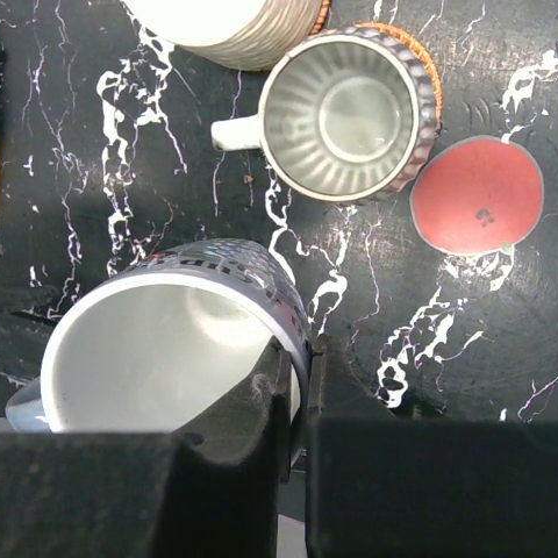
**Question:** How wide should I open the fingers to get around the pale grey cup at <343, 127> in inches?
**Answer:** around 3.7 inches

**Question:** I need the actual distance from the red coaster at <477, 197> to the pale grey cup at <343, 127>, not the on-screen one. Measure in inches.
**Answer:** around 4.0 inches

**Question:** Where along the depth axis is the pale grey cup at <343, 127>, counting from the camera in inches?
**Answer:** around 13.2 inches

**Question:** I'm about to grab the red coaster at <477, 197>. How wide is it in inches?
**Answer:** around 3.5 inches

